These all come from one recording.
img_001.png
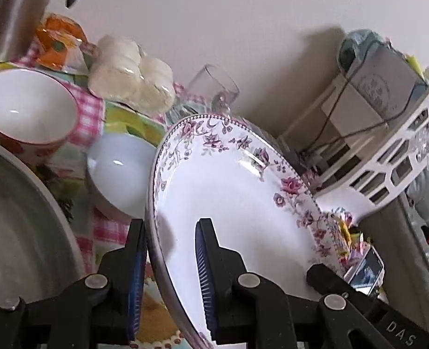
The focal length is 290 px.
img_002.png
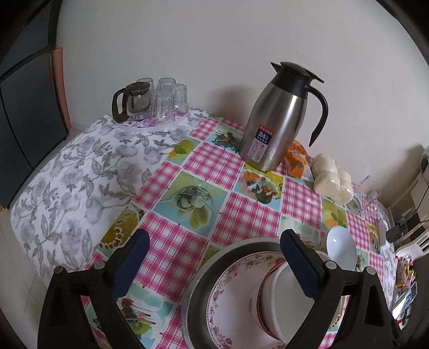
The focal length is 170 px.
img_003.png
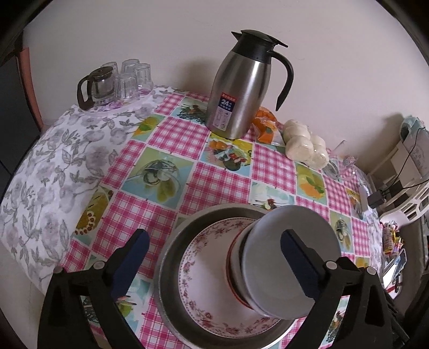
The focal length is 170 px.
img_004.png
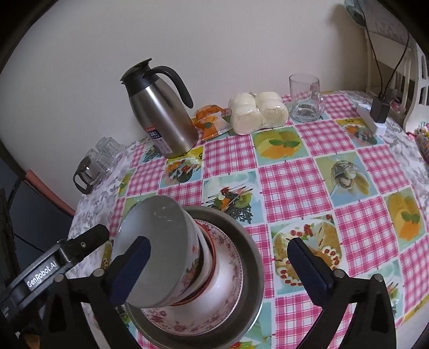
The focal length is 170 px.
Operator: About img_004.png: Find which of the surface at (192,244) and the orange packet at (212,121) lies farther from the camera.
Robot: the orange packet at (212,121)
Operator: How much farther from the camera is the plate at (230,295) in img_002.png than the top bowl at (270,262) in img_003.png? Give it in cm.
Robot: 6.7 cm
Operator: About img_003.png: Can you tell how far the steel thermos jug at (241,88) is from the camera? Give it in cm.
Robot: 30.2 cm
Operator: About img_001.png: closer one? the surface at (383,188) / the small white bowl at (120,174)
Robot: the small white bowl at (120,174)
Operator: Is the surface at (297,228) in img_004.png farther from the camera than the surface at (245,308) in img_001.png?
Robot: yep
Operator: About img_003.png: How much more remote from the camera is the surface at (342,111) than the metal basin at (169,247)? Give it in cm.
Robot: 23.7 cm
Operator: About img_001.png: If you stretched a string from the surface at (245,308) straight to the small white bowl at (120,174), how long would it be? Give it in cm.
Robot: 27.8 cm
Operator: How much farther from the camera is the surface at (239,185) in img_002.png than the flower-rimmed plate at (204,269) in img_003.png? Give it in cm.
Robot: 16.1 cm
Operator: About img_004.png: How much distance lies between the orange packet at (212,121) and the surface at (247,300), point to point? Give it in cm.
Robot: 40.8 cm
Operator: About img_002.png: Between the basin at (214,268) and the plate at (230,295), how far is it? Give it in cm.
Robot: 5.2 cm
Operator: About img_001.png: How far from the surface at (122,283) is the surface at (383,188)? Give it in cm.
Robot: 93.9 cm
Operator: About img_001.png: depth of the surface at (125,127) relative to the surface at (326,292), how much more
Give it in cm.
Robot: 22.5 cm
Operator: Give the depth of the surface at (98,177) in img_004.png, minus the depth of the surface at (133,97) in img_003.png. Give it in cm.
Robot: 15.2 cm
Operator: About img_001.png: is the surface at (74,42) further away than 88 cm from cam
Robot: nope
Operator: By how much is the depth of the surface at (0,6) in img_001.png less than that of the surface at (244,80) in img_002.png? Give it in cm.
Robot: 21.0 cm
